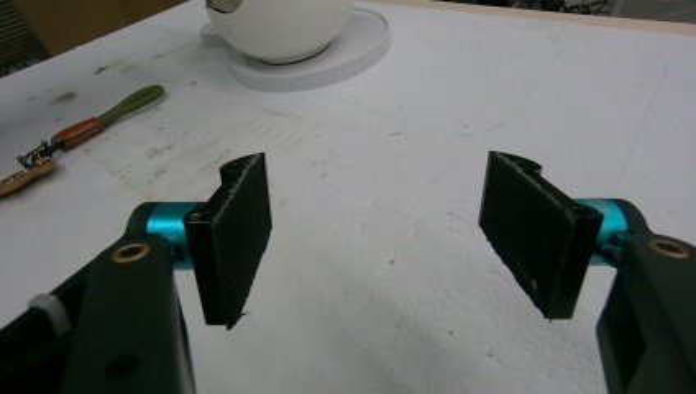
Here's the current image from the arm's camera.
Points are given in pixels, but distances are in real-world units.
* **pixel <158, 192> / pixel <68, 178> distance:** 0.10 m.
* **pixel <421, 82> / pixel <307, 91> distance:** 0.10 m.
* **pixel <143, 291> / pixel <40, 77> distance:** 0.57 m.
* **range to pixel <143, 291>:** 0.06 m.
